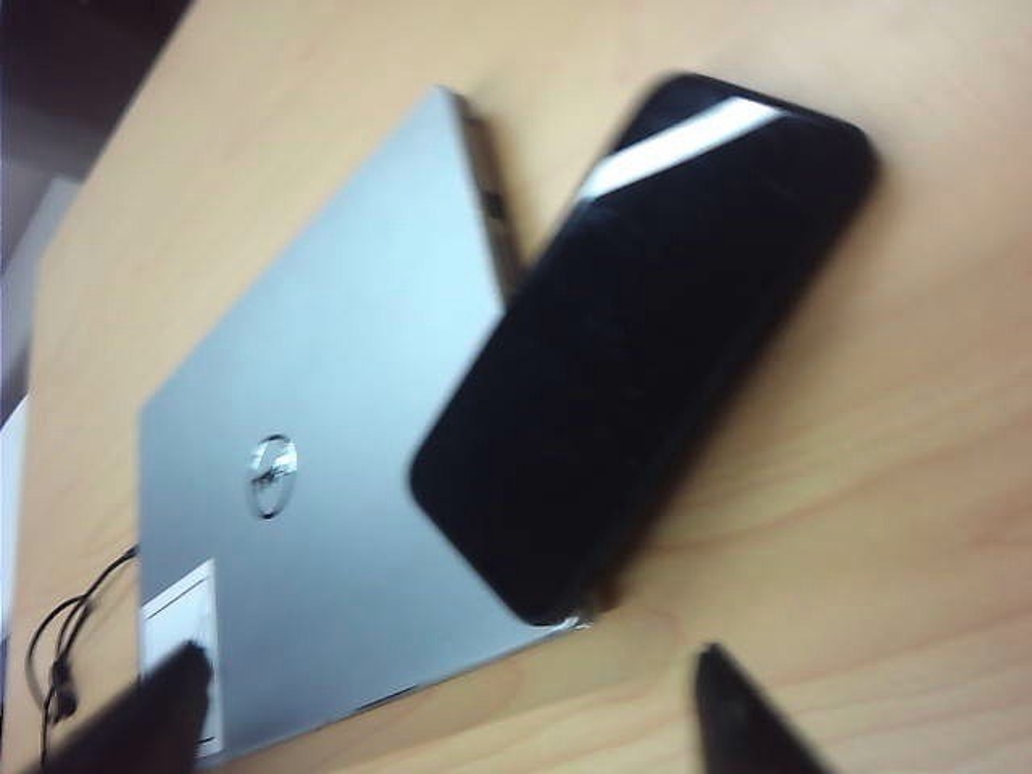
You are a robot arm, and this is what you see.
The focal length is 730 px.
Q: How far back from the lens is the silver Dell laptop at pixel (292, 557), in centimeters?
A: 32.6 cm
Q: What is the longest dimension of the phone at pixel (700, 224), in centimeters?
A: 16.4 cm
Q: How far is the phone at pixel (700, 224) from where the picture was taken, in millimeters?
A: 216 mm
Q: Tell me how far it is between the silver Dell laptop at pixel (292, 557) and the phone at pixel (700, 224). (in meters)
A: 0.226 m
